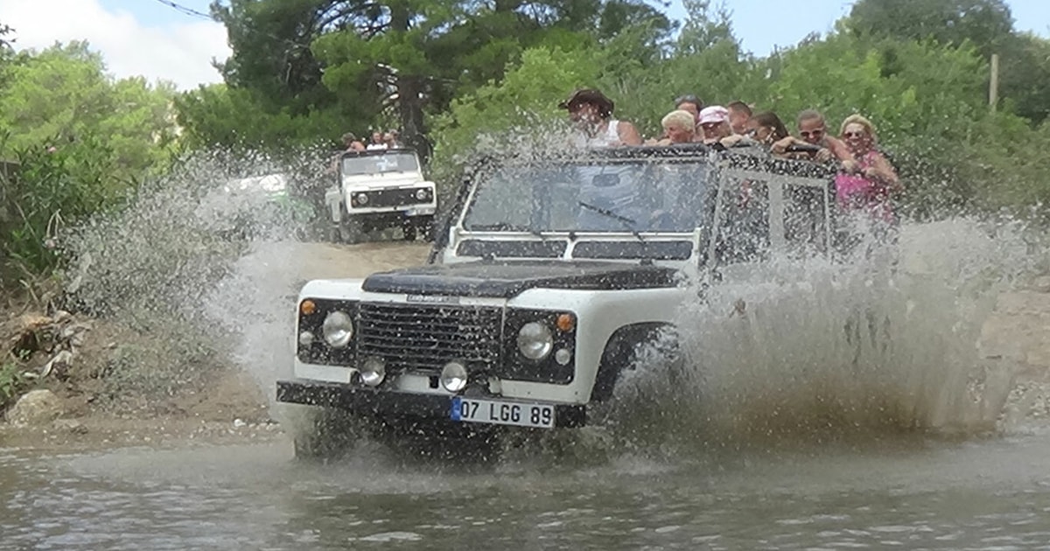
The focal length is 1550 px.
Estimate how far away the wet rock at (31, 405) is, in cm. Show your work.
Opposite edges: (4, 415), (64, 405)
Physical span ≈ 41.2 cm
Span in the image = √((64 − 4)² + (415 − 405)²) = 61 px
Depth = focal length × physical span / span in the image = 1550 × 41.2 / 61 = 1046.9 cm
